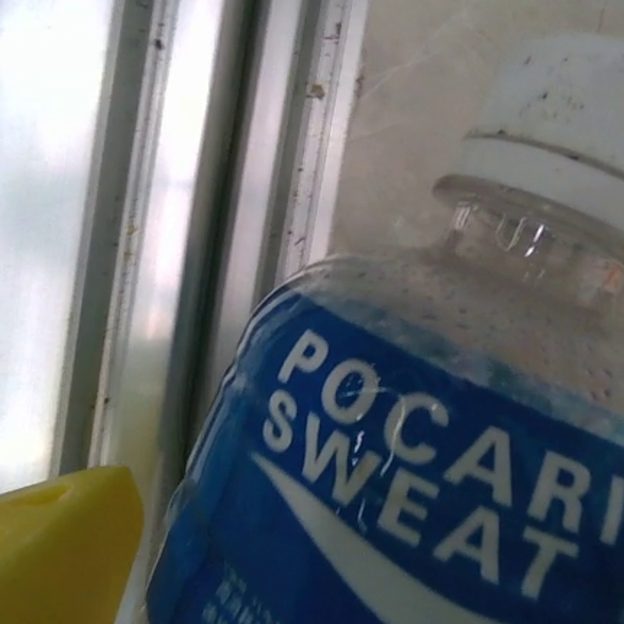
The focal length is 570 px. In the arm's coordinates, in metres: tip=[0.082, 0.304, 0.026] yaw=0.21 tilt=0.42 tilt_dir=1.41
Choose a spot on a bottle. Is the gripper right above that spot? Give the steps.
Bottle: pixel (435, 443)
Going straight down, the gripper lands at: (390, 493)
Offset right in the picture ≈ 0.000 m
Offset up in the picture ≈ 0.019 m
Picture right, in the arm's axes = (cos(yaw), sin(yaw)) = (cos(0.21), sin(0.21)) = (0.978, 0.208)
Picture up, in the arm's axes = (-sin(yaw), cos(yaw)) = (-0.208, 0.978)
Move = offset right · picture right + offset up · picture up = 0.000 · (0.978, 0.208) + 0.019 · (-0.208, 0.978) = (-0.004, 0.019) m
Goal = tip + move = (0.082, 0.304) + (-0.004, 0.019) = (0.078, 0.323) m
Length of the move = √((-0.004)² + 0.019²) = 0.019 m
Lined up (within 0.02 m)? 0.019 < 0.02, so yes
